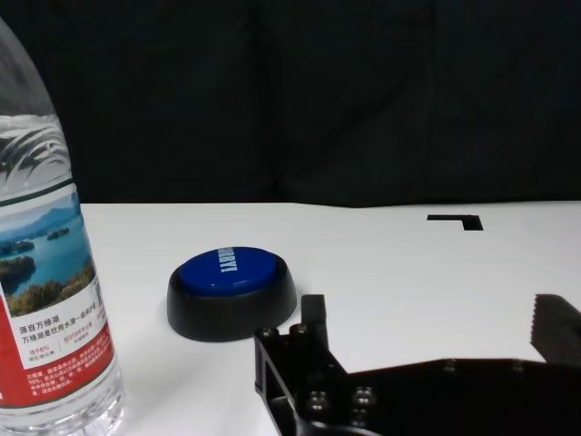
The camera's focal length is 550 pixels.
Distance from camera to point (191, 44) minus distance to point (512, 253): what is it, in centimeters?
11.8
Say how far point (316, 244) is from point (442, 37). Give it in centimeters.
21.5
Along the viewing direction, how far away is point (273, 178), in centimeters?
61.4
From the camera, how far is point (442, 37), in centimeters?
49.0
